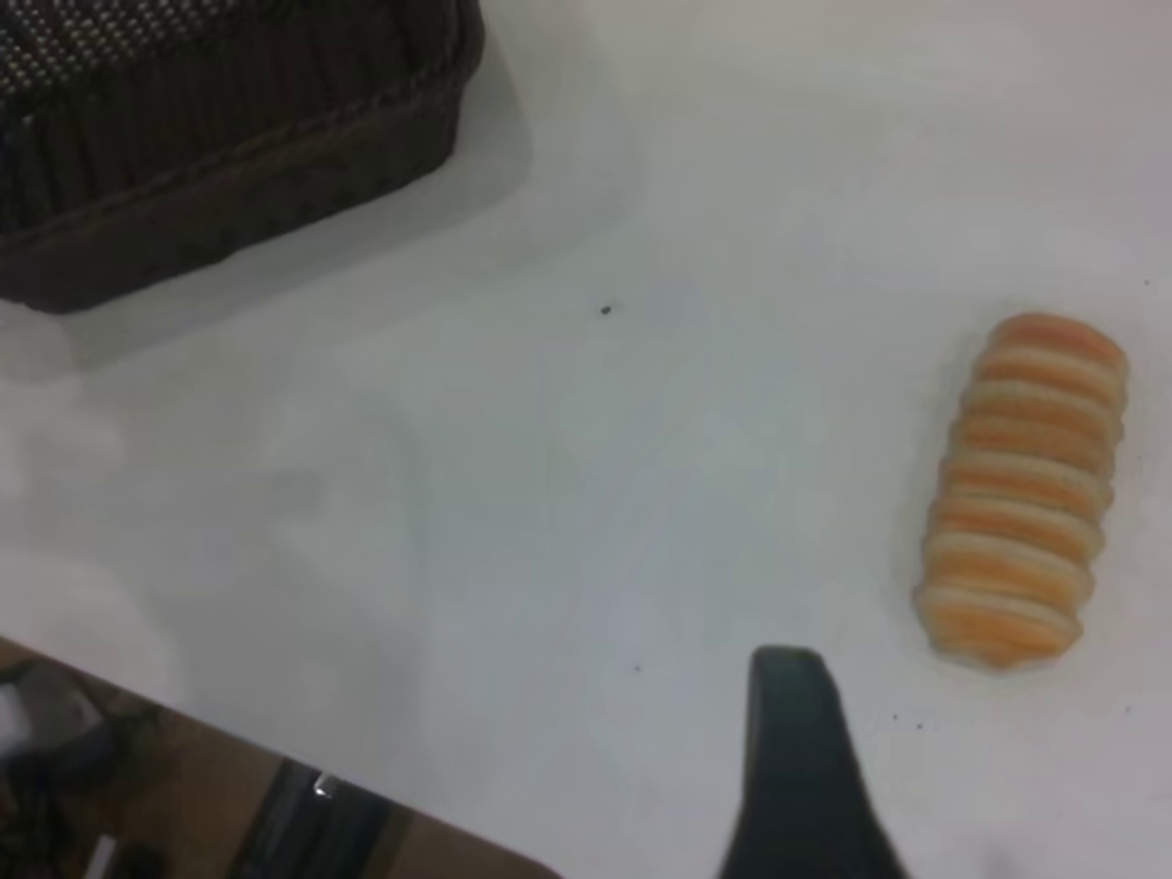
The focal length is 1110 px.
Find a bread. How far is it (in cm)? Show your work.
Position in the image: (1020, 488)
Opposite edges: (984, 665), (1064, 317)
Span in pixels = √((1064 − 984)² + (665 − 317)²) = 357 px
True span ≈ 14.6 cm
Distance = focal length × true span ÷ span in pixels = 1110 × 14.6 ÷ 357 = 45.4 cm
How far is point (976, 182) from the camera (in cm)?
53.2
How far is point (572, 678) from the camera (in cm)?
48.3
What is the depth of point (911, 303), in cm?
51.6
